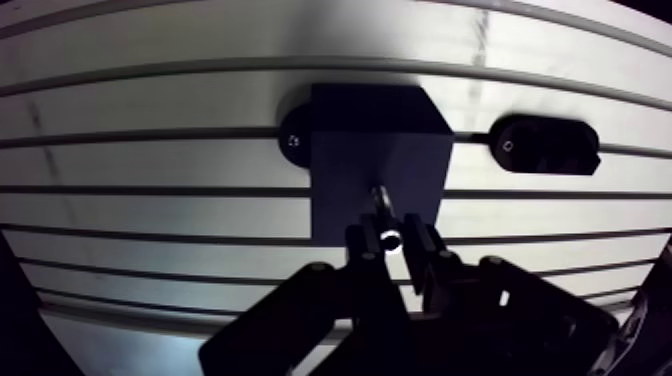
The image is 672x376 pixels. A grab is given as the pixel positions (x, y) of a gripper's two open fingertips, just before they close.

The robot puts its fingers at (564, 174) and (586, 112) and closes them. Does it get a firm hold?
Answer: Yes

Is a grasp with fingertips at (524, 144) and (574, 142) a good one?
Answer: No

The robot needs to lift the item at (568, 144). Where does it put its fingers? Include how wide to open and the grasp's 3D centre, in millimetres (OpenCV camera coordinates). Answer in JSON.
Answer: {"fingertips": [[545, 179], [547, 104]], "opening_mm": 67, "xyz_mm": [173, -37, 257]}

